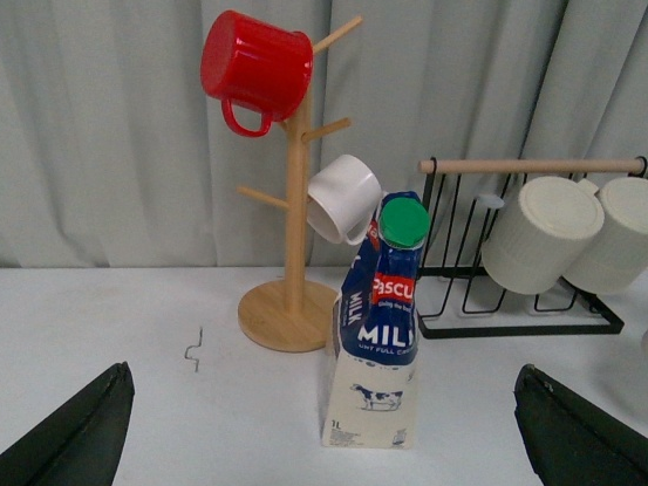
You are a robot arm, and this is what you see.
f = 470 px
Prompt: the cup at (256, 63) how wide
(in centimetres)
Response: 8.9 cm

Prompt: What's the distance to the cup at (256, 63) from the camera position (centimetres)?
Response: 35.4 cm

